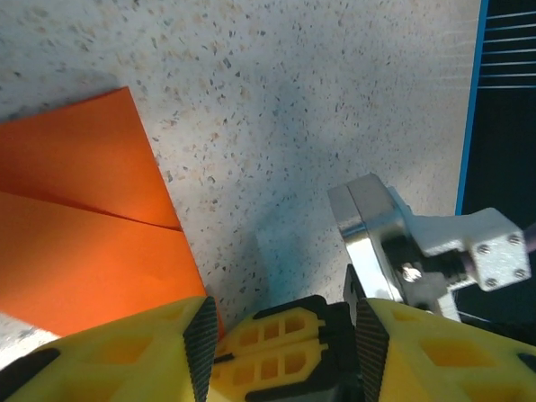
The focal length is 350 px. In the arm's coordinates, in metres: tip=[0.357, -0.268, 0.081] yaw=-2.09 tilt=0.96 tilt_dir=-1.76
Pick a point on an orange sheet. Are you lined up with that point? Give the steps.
Orange sheet: at (93, 253)
Spot straight below the gripper: (149, 254)
Gap right in the picture ≈ -0.019 m
Gap up in the picture ≈ 0.007 m
Picture right, in the arm's axes = (cos(yaw), sin(yaw)) = (cos(-2.09), sin(-2.09)) = (-0.496, -0.868)
Picture up, in the arm's axes = (-sin(yaw), cos(yaw)) = (0.868, -0.496)
Move = gap right × picture right + gap up × picture up = -0.019 × (-0.496, -0.868) + 0.007 × (0.868, -0.496) = (0.015, 0.013) m
Goal = tip + move = (0.357, -0.268) + (0.015, 0.013) = (0.372, -0.255) m
Distance to move = √(0.015² + 0.013²) = 0.01985 m
Lined up (within 0.02 m)? 0.01985 < 0.02, so yes
